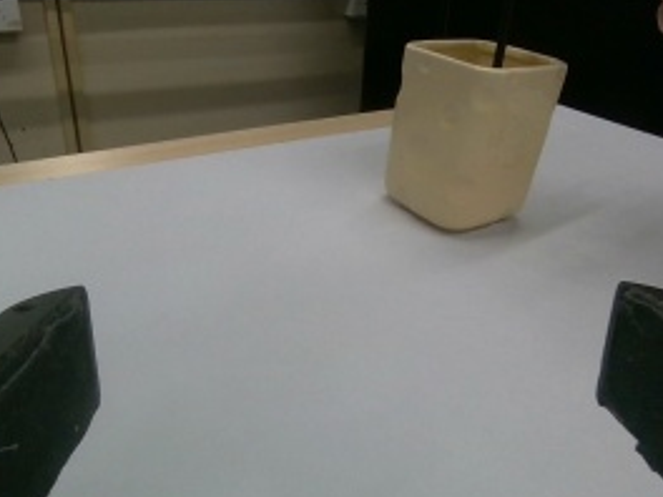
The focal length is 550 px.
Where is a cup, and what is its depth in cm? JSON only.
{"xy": [473, 111], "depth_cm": 32.0}
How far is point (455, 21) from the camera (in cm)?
133.8
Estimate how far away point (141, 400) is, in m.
0.227
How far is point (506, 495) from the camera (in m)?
0.200
